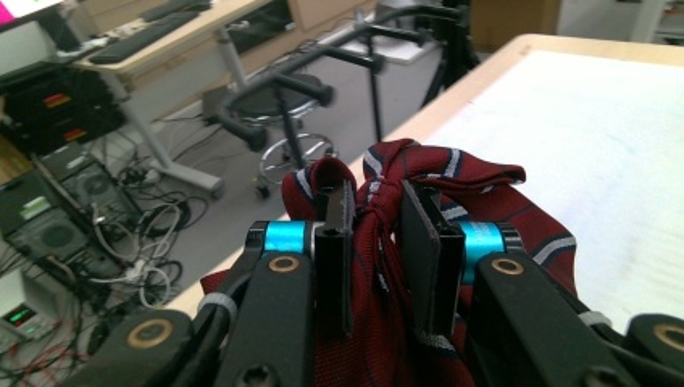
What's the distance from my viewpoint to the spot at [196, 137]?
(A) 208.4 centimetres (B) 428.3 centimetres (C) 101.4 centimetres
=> (A) 208.4 centimetres
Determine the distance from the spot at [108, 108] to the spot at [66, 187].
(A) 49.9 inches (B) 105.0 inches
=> (A) 49.9 inches
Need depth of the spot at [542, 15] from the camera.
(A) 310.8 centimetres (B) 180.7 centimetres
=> (B) 180.7 centimetres
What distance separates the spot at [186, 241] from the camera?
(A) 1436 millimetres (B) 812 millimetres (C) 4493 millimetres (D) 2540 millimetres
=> (A) 1436 millimetres
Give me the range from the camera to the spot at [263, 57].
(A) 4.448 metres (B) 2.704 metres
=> (B) 2.704 metres
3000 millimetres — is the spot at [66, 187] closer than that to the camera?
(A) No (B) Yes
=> (B) Yes
